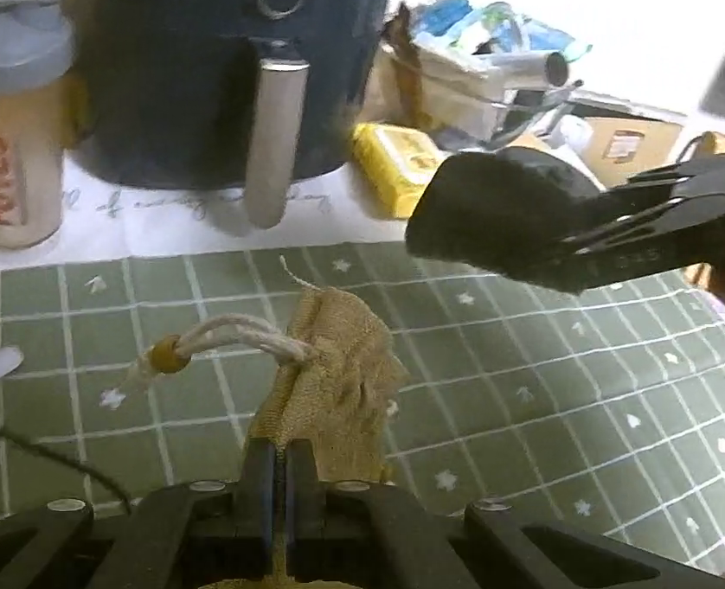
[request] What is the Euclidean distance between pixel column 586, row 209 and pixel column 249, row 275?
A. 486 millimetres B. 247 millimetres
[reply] B
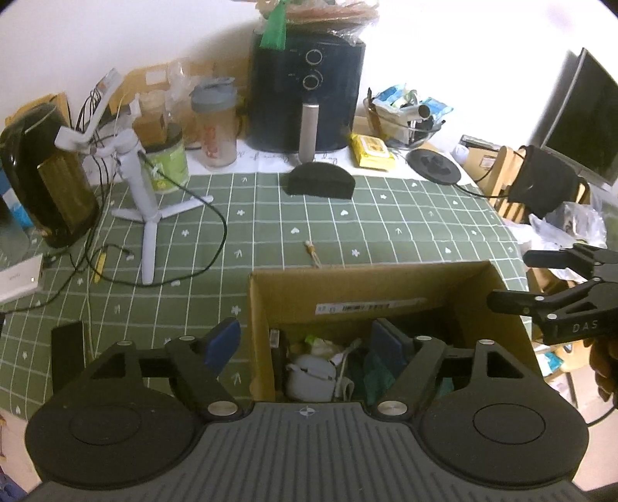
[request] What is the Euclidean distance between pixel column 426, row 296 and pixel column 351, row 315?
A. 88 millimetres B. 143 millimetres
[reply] A
